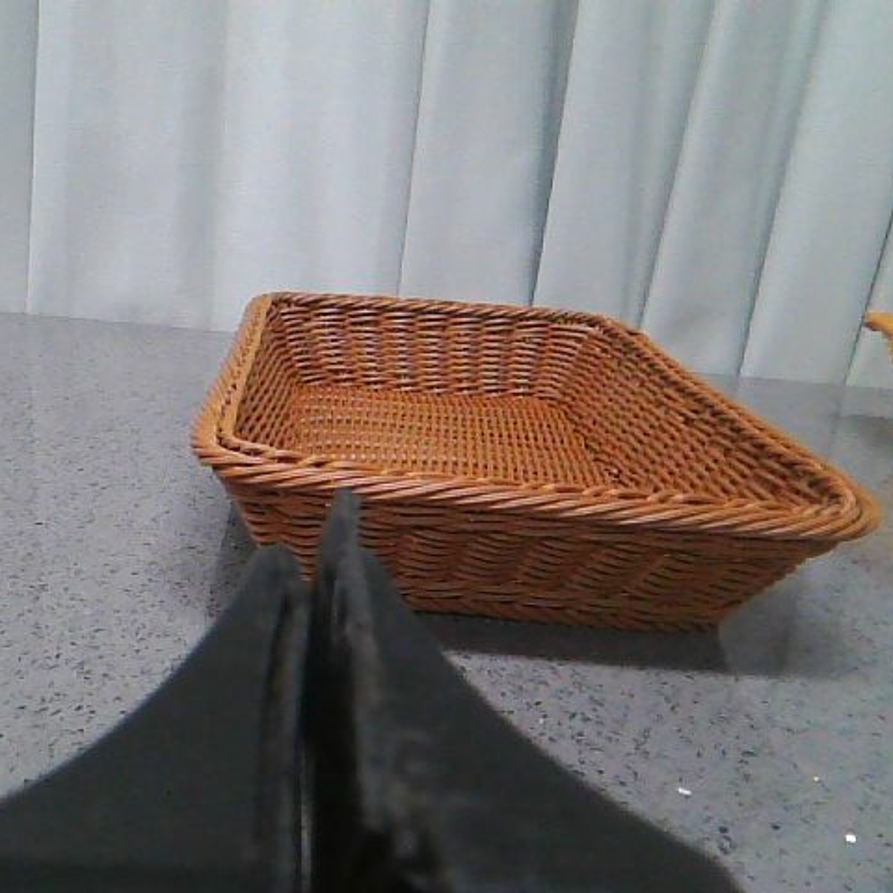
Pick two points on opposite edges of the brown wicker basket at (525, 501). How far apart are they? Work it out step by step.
Actual span ≈ 23.9 cm
Opposite edges: (192, 438), (863, 489)
Span in the image = √((863 - 192)² + (489 - 438)²) = 673 px
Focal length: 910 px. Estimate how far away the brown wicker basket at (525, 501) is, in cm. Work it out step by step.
Distance from the camera = focal length · actual span / span in the image = 910 · 23.9 / 673 = 32.3 cm
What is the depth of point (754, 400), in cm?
72.5
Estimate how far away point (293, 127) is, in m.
0.74
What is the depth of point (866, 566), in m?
0.43
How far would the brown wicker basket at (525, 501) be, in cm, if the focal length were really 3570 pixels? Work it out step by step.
Distance from the camera = focal length · actual span / span in the image = 3570 · 23.9 / 673 = 126.8 cm
